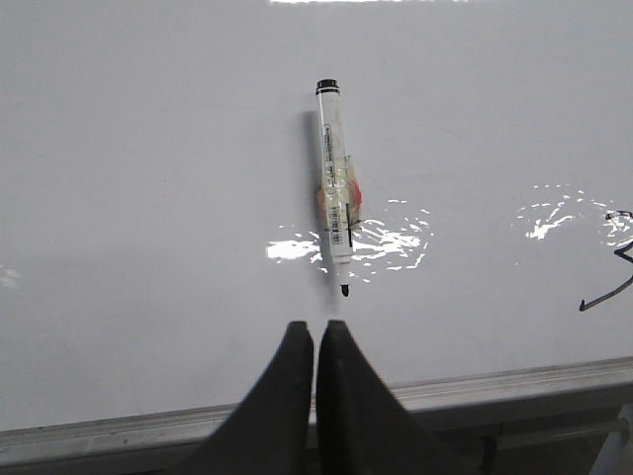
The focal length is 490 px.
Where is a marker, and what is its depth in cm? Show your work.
Pixel: (339, 187)
Opposite edges: (334, 81), (347, 295)
Size in the image = sqrt((347 - 334)^2 + (295 - 81)^2) = 214 px
Real size: about 13.9 cm
Depth = focal length * real size / size in the image = 490 * 13.9 / 214 = 31.8 cm
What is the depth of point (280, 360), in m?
0.092
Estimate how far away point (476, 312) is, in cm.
33.9
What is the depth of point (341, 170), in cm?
31.0
